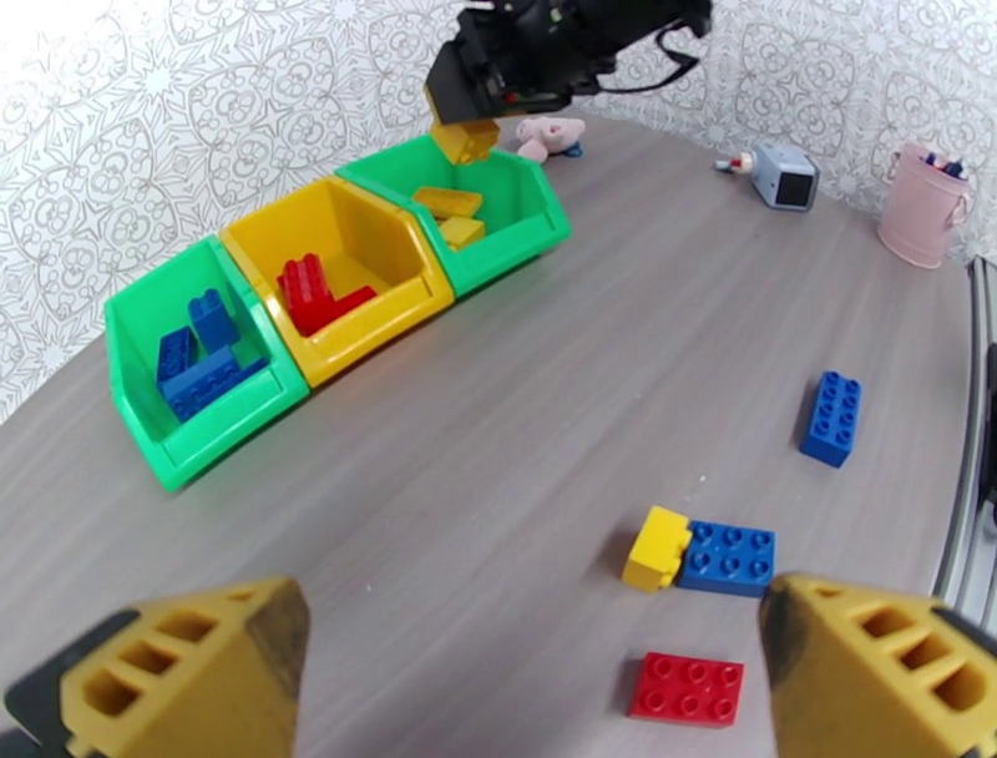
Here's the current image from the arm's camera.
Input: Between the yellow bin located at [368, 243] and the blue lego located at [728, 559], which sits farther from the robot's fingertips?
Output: the yellow bin
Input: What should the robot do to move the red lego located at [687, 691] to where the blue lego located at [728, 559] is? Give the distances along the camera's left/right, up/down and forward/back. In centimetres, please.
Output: 2.8 centimetres to the right, then 4.9 centimetres up, then 4.1 centimetres forward
